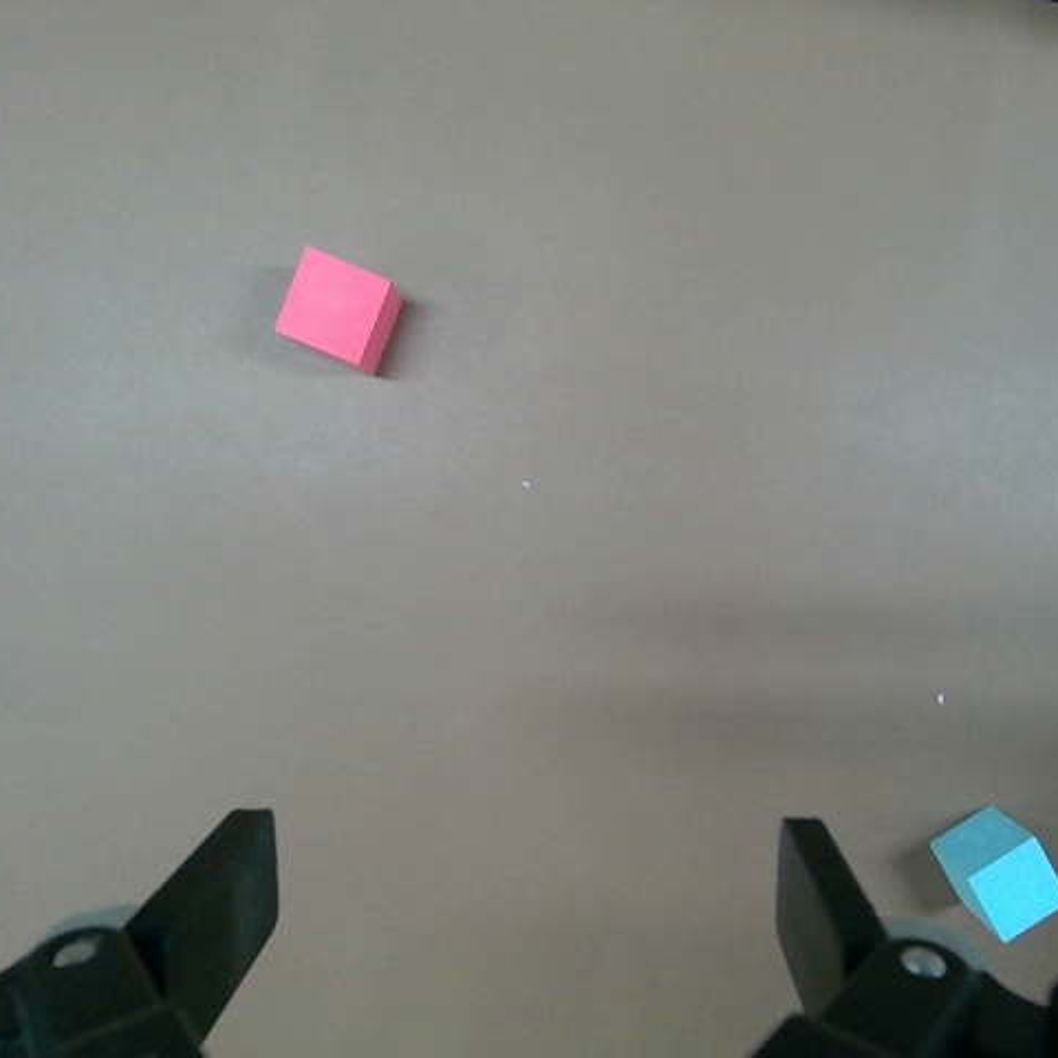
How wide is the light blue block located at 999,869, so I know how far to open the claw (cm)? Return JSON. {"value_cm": 6.7}
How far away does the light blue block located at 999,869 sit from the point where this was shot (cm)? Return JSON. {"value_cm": 61.3}
